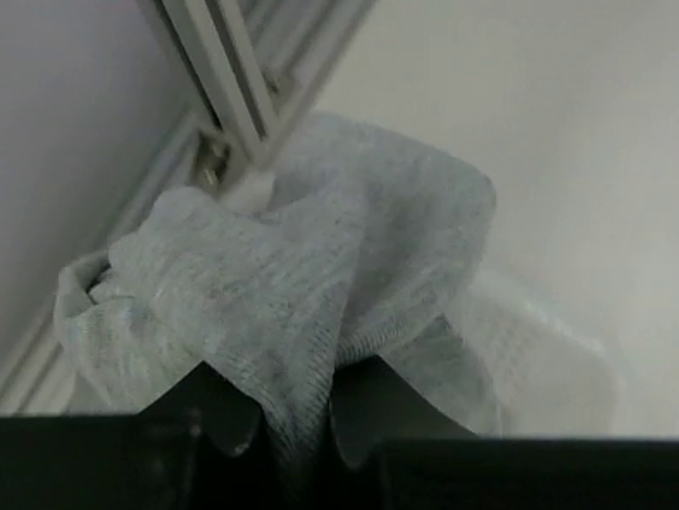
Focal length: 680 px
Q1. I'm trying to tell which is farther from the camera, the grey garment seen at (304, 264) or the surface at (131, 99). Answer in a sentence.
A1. The surface at (131, 99) is the more distant one.

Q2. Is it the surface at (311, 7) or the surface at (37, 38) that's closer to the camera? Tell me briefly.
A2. The surface at (37, 38), by the look of it.

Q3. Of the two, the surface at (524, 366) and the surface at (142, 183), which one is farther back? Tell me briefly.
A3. The surface at (142, 183), by depth.

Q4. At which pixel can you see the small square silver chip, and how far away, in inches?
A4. This image doesn't seem to have a small square silver chip in it.

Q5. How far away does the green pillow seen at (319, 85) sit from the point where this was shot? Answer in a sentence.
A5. I don't see any green pillow in this image.

